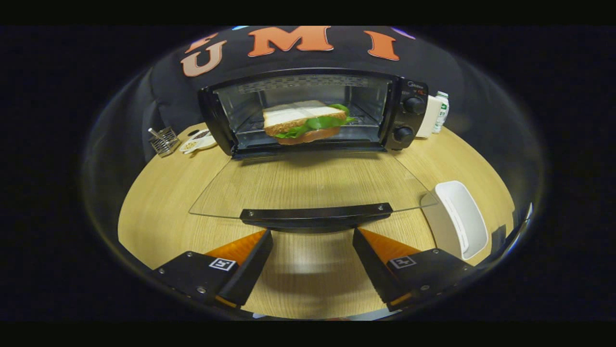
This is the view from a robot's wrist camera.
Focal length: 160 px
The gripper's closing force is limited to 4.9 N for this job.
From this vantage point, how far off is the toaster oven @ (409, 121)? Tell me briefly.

Around 21 cm.

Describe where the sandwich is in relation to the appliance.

The sandwich is in the toaster oven, at its open front.

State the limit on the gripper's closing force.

The gripper's closing force is limited to 4.9 N.

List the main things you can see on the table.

Toaster oven, sandwich, white container, wire holder

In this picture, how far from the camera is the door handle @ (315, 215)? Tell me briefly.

Roughly 17 cm from the viewpoint.

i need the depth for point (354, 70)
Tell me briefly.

Roughly 17 cm.

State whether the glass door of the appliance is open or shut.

Open, folded down

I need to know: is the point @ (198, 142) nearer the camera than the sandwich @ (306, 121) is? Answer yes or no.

No

